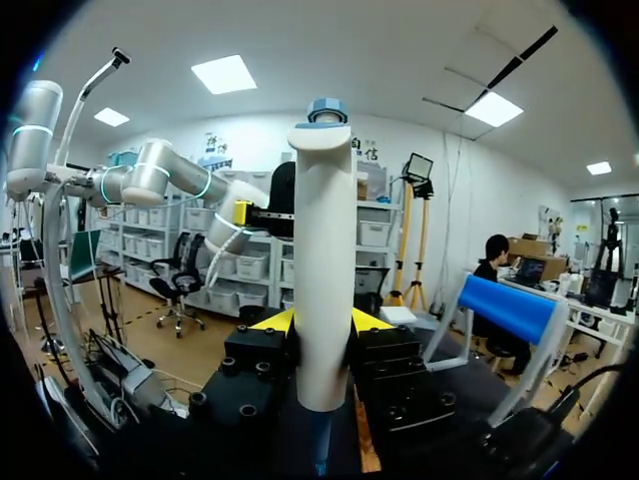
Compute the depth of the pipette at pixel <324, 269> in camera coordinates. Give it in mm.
Somewhere near 76 mm.

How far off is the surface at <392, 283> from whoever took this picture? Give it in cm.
The depth is 213.4 cm.

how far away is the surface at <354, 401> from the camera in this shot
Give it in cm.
The surface at <354, 401> sits about 33.8 cm away.

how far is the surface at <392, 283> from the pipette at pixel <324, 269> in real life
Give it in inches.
Around 88.3 in, point to point.

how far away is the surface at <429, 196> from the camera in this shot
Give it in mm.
1900 mm.

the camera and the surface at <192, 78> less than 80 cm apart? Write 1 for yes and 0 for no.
0

